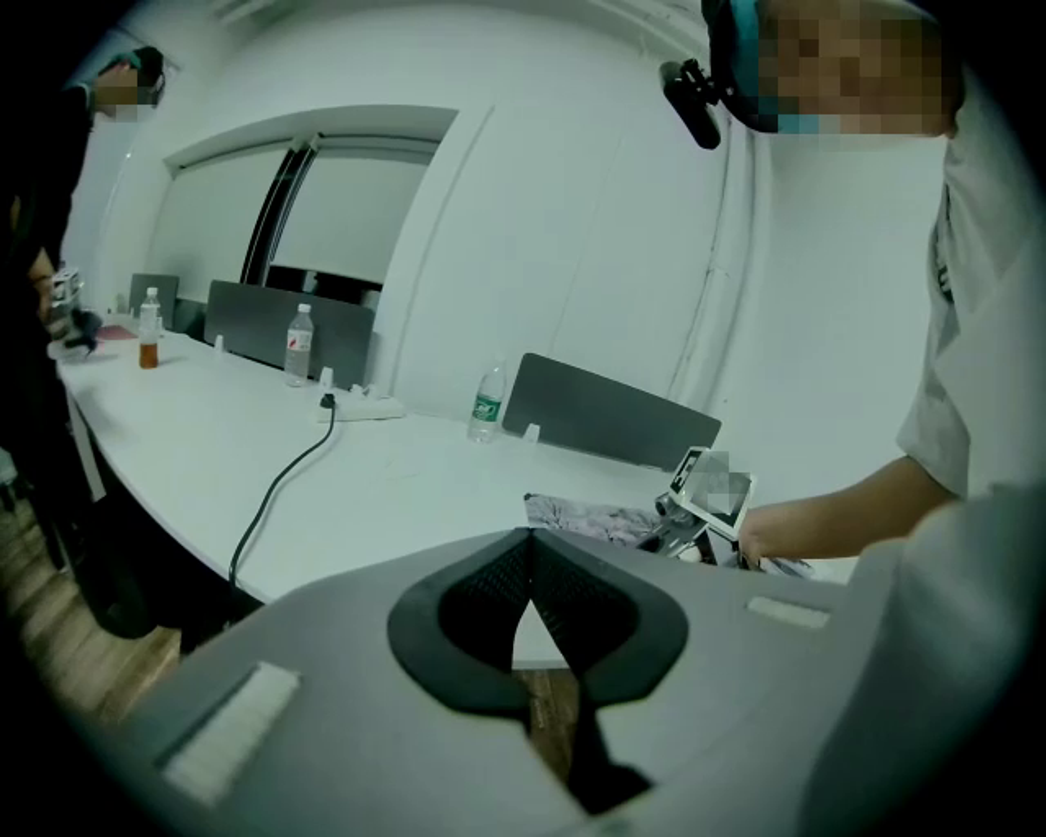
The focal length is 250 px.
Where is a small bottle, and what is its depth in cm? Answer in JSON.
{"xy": [492, 388], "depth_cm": 58.4}
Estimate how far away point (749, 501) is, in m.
0.179
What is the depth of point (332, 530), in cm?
22.8
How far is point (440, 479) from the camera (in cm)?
41.3
